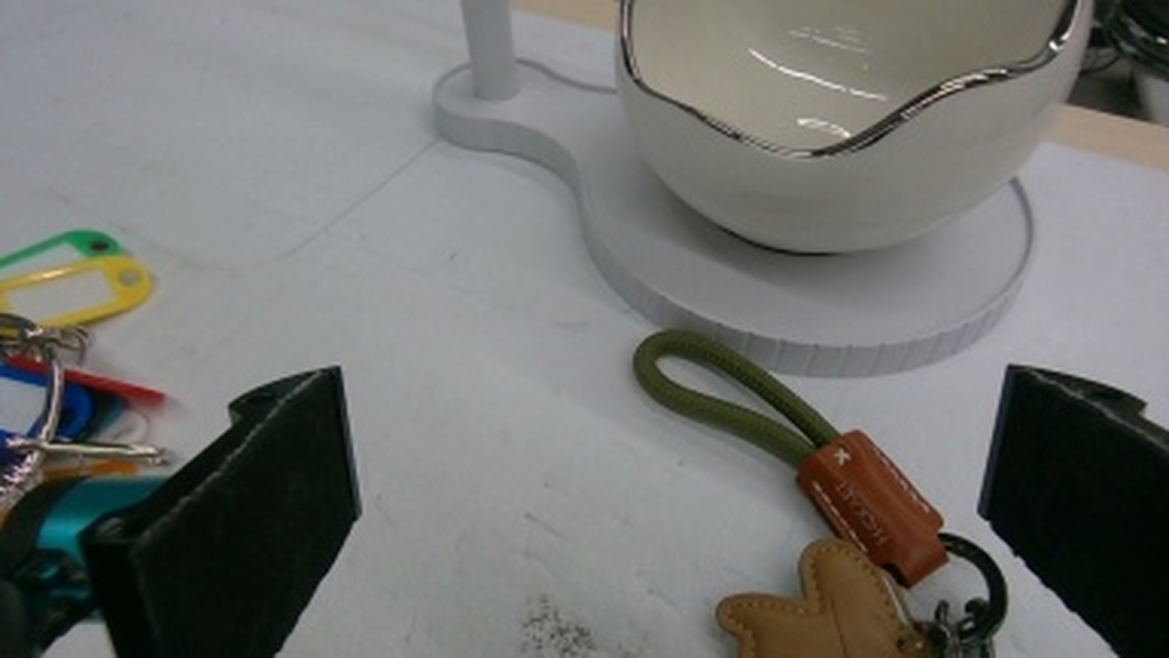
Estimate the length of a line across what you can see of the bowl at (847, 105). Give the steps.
Actual size ≈ 11.4 cm
Edge pixels: (631, 126), (1045, 126)
Size in the image = 1045 − 631 = 414 px
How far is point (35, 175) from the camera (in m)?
0.288
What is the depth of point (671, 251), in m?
0.232
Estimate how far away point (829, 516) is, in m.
0.175
